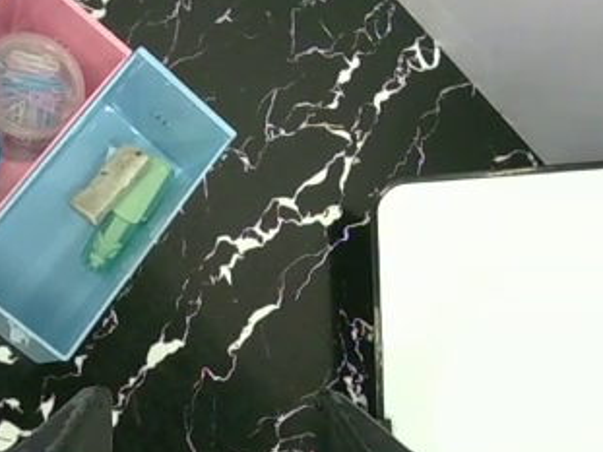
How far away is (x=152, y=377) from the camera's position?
46.8 cm

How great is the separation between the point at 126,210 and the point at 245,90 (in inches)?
5.41

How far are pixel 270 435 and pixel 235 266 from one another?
11.6 cm

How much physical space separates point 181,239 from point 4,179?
118 millimetres

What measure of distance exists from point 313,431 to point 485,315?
0.138 metres

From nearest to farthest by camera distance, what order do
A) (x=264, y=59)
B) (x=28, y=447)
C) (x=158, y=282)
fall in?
(x=28, y=447) → (x=158, y=282) → (x=264, y=59)

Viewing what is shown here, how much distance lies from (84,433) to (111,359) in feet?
1.169

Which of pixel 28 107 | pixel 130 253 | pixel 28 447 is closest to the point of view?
pixel 28 447

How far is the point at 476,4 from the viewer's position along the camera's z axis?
0.604 meters

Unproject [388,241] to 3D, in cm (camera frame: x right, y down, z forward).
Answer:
(5.9, 1.2, 53.4)

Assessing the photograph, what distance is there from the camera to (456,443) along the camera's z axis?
1.620 ft

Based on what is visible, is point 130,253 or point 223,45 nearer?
point 130,253

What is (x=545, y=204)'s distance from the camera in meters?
0.525

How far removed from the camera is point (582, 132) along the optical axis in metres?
0.631

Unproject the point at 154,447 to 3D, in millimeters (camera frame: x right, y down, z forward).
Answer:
(-92, 138, 457)

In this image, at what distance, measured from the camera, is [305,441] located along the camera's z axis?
50.6 cm

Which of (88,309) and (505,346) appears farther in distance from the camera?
(505,346)

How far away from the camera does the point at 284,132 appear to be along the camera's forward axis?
0.558 meters

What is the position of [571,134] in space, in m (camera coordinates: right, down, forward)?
(0.211, -0.070, 0.637)

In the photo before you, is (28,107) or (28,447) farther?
(28,107)

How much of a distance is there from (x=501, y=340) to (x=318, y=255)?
13.6cm

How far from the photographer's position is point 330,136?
0.577 metres

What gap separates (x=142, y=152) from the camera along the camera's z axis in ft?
1.553
